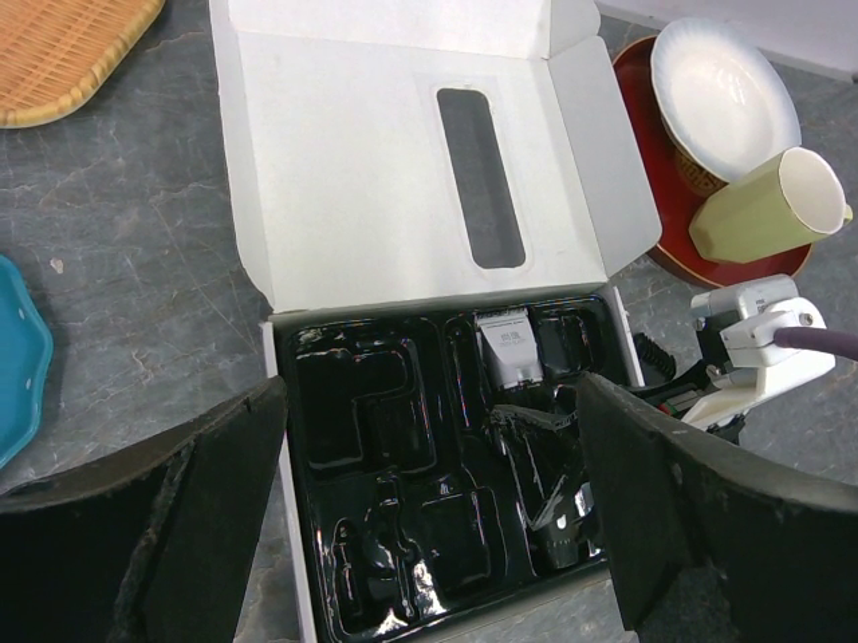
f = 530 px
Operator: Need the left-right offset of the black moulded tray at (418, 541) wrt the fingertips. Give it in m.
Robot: left 0.009
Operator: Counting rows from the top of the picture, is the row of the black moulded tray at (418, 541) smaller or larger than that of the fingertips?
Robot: larger
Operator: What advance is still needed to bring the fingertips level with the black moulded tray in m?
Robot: 0.023
